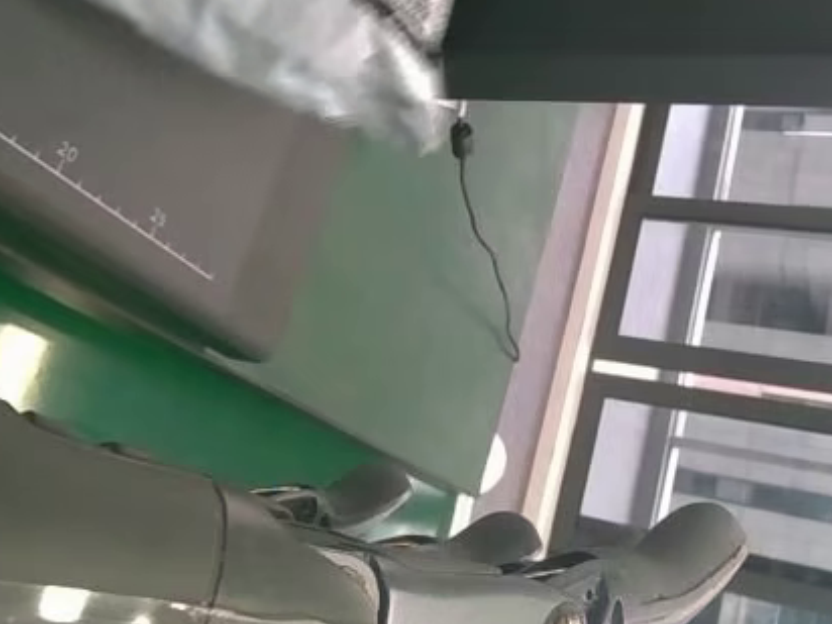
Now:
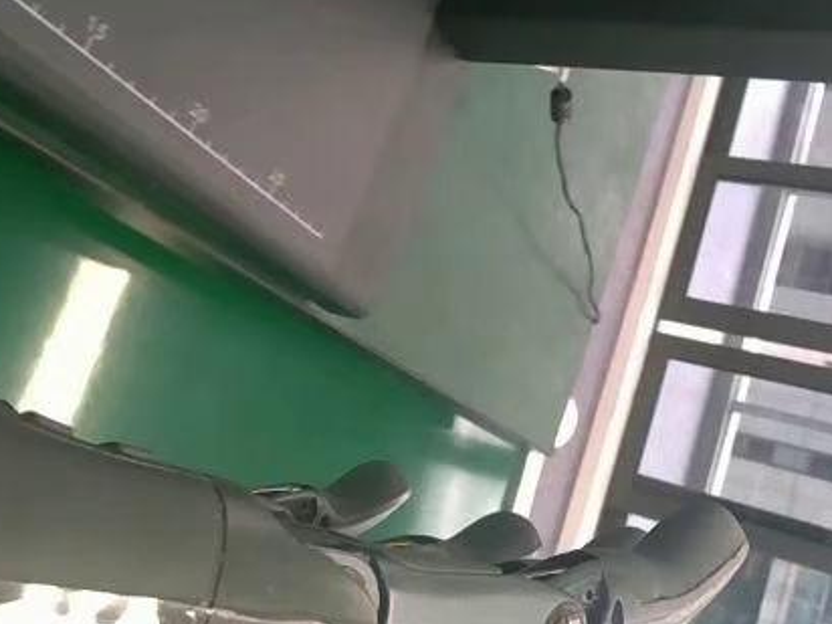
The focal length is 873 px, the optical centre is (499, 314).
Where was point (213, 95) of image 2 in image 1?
[84, 139]
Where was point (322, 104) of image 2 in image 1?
[207, 143]
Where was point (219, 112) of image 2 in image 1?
[89, 152]
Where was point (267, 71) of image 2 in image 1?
[145, 110]
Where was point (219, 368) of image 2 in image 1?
[114, 423]
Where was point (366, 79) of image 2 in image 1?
[255, 118]
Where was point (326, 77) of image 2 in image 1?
[210, 116]
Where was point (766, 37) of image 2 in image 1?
[650, 62]
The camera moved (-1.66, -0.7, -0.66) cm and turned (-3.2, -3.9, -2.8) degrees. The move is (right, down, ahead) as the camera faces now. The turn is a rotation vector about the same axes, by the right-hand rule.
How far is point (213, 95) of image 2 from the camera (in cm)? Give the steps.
Match in image 1: (84, 139)
Lens distortion: small
Without the rotation = (84, 139) rotated by (3.2, 3.9, 2.8) degrees = (160, 75)
Parallax in x = 160 - 213 = -53 px
Pixels from centre = 160 - 499 = -339 px
Depth = (focal length * move right - pixels from centre * move ahead) / parallax = (873 * (-1.66) - (-339) * (-0.66)) / (-53) = (-1449.18 - 223.74) / (-53) = -1672.92 / (-53) = 31.6 cm
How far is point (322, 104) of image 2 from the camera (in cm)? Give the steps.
Match in image 1: (207, 143)
Lens distortion: small
Without the rotation = (207, 143) rotated by (3.2, 3.9, 2.8) degrees = (278, 83)
Parallax in x = 278 - 322 = -44 px
Pixels from centre = 278 - 499 = -221 px
Depth = (focal length * move right - pixels from centre * move ahead) / parallax = (873 * (-1.66) - (-221) * (-0.66)) / (-44) = (-1449.18 - 145.86) / (-44) = -1595.04 / (-44) = 36.3 cm
